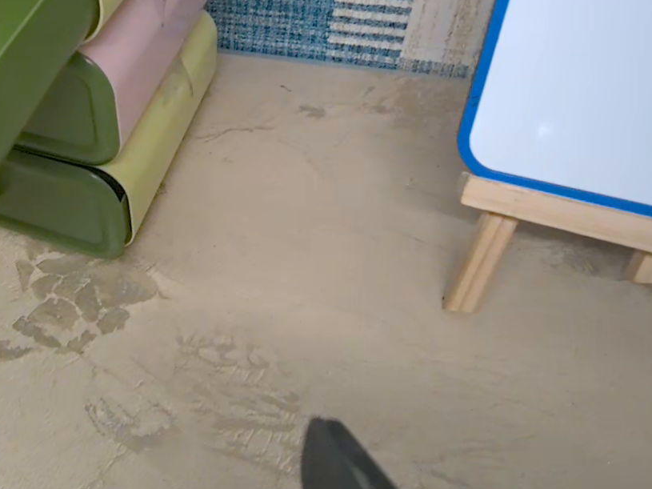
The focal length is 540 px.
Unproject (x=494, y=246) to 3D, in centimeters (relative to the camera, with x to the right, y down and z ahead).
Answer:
(8.6, -0.2, 34.8)

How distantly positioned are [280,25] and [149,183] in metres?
0.27

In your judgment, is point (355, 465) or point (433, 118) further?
point (433, 118)

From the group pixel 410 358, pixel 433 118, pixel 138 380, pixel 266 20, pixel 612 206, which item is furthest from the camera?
pixel 266 20

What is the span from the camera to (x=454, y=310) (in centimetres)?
37.0

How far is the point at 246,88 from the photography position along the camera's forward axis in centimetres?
48.7

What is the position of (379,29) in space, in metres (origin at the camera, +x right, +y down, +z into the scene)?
(0.050, -0.195, 0.541)

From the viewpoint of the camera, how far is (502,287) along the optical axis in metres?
0.40

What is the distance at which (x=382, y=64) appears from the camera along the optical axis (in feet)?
1.86

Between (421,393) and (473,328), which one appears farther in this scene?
(473,328)

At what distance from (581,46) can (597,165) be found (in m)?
0.06

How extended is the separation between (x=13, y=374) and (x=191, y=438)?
10.8cm

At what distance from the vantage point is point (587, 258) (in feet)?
1.39

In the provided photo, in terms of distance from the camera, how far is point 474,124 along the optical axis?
0.31m

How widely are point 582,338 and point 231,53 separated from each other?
36.7 centimetres

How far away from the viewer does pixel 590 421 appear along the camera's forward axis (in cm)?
35.0

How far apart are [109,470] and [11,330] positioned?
0.331 ft

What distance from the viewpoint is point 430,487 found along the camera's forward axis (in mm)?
310

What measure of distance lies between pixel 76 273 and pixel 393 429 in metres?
0.20

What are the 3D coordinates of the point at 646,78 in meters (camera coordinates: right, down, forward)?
(0.140, -0.075, 0.299)

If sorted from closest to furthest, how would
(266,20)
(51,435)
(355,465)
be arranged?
(355,465) < (51,435) < (266,20)

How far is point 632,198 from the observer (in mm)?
322

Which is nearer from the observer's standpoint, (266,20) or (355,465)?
(355,465)
